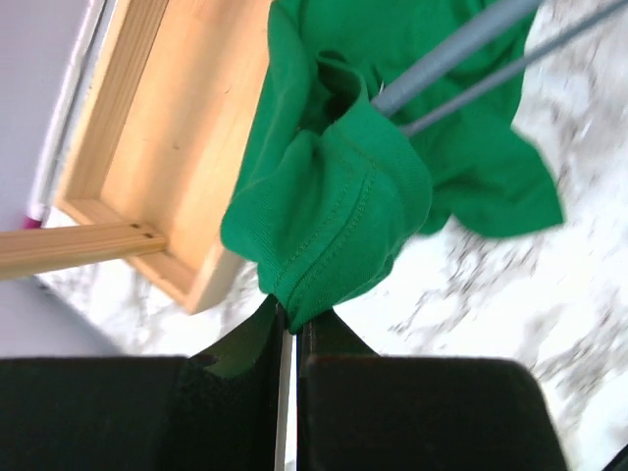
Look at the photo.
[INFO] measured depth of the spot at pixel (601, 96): 12.2 in.
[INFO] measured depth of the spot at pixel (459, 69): 12.4 in.
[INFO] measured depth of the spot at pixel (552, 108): 12.7 in.
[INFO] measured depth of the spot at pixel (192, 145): 17.5 in.
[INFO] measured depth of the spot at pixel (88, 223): 17.8 in.
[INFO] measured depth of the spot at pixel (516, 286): 13.7 in.
